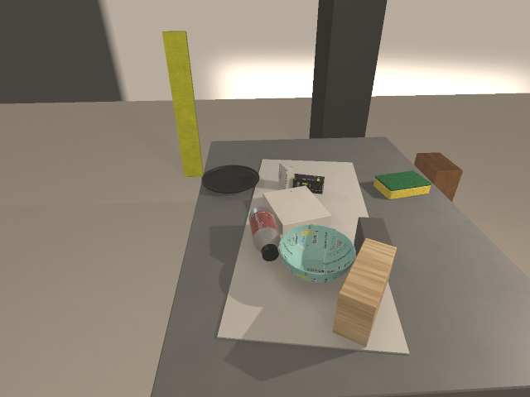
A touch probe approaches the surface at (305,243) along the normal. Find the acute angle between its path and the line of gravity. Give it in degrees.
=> 50 deg
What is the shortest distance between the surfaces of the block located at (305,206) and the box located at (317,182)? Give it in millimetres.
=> 9 mm
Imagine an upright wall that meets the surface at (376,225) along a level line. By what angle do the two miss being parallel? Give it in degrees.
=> 90 deg
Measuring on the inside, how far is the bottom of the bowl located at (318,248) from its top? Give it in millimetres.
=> 51 mm
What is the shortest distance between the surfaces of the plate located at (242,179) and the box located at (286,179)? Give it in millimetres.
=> 51 mm
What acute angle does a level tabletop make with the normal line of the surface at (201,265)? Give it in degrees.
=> 90 deg
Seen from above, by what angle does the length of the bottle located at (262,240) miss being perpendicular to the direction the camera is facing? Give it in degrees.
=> 81 deg
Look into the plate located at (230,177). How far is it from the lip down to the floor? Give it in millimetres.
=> 9 mm
